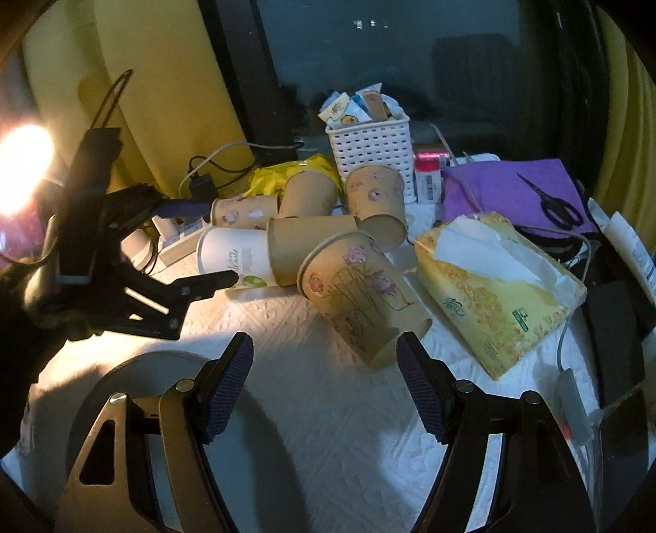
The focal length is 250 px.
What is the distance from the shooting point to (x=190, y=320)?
256 millimetres

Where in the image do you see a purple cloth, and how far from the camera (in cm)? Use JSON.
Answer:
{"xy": [508, 193], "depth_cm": 22.4}

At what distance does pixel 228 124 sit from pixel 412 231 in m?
0.32

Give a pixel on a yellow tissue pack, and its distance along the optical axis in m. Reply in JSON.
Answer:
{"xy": [496, 291], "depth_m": 0.127}

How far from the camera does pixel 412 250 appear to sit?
26.1 cm

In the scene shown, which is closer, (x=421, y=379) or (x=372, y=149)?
(x=421, y=379)

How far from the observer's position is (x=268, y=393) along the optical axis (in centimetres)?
17.7

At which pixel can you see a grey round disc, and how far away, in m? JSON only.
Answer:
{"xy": [135, 381], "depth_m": 0.188}

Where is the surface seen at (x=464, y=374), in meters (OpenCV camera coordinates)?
(0.100, 0.075, 0.149)

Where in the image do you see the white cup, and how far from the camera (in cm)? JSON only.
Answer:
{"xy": [235, 256], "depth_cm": 22.0}

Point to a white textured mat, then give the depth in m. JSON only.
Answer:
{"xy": [328, 410], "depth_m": 0.160}

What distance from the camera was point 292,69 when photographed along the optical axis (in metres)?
0.35

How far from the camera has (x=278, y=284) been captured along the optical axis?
233 millimetres

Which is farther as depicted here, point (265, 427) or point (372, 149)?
point (372, 149)

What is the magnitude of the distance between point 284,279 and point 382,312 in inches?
4.32

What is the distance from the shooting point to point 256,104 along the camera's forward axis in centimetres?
33.5

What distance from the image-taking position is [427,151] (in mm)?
312

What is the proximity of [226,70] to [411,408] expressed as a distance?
485mm

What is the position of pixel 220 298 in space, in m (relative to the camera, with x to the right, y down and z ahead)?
(-0.121, 0.034, 0.271)

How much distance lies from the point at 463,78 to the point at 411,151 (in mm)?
353

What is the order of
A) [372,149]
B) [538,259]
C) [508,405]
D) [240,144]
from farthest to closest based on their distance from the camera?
[240,144] → [372,149] → [538,259] → [508,405]

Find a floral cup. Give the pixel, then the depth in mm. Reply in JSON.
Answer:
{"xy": [361, 295], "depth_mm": 154}

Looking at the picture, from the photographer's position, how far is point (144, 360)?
21.3 centimetres
